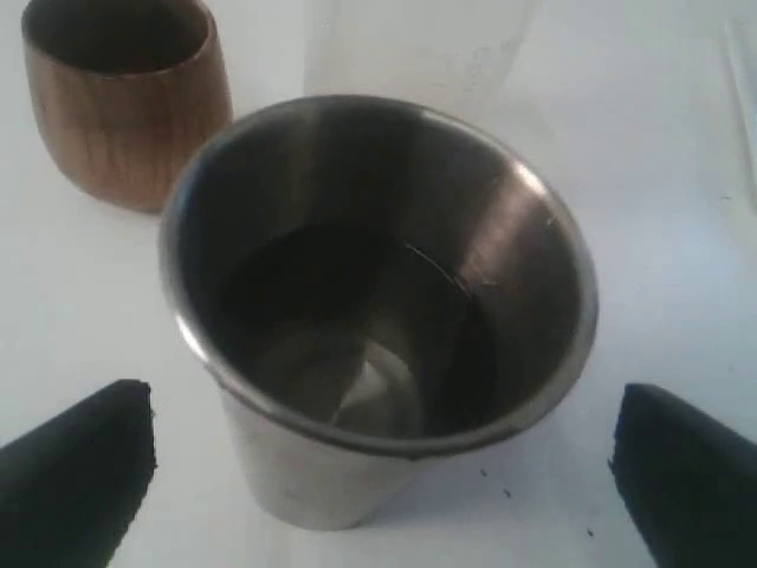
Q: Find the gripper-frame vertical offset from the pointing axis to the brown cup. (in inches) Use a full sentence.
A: In the gripper's frame, the brown cup sits relative to its pointing line, up or down, at 2.0 inches up.
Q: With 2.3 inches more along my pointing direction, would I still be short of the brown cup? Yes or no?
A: yes
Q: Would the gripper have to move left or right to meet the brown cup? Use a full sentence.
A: With respect to the fingers, the brown cup is located on the left.
